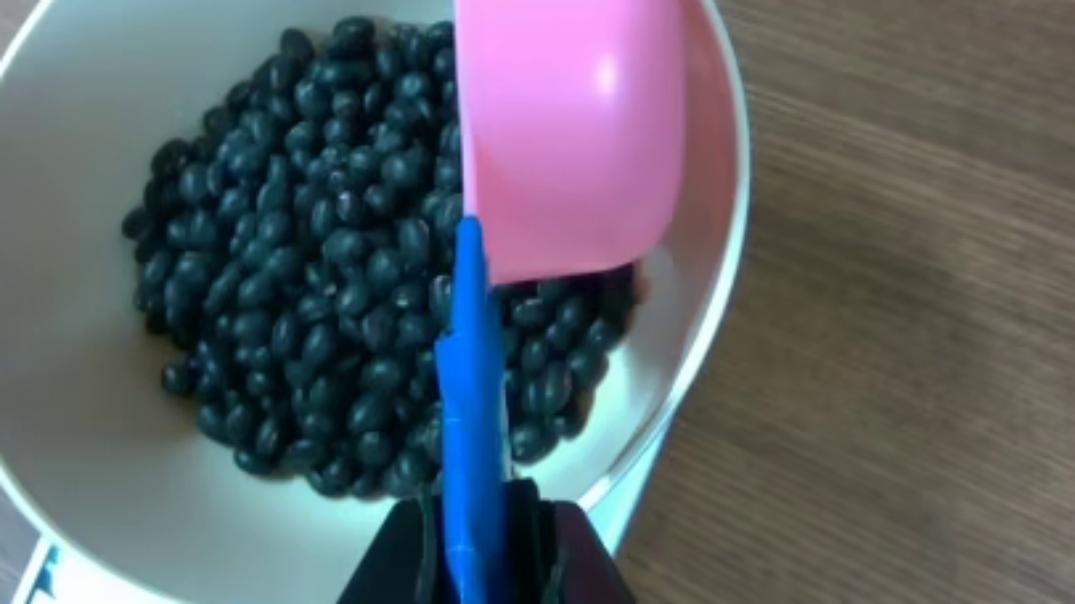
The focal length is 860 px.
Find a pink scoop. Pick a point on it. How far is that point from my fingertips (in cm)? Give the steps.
Where the fingertips would meet: pixel (492, 544), depth ~ 9.5 cm
Pink scoop: pixel (570, 27), depth ~ 12.5 cm
Forward = object depth - fingertip depth = 12.5 - 9.5 = 3.0 cm
Right of the fingertips ~ 1.1 cm
Down from the fingertips ~ -6.4 cm
Distance = sqrt(forward**2 + right**2 + down**2) = sqrt(3.0**2 + 1.1**2 + (-6.4)**2) = 7.2 cm
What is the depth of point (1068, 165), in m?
0.230
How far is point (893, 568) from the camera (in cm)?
21.3
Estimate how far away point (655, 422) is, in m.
0.138
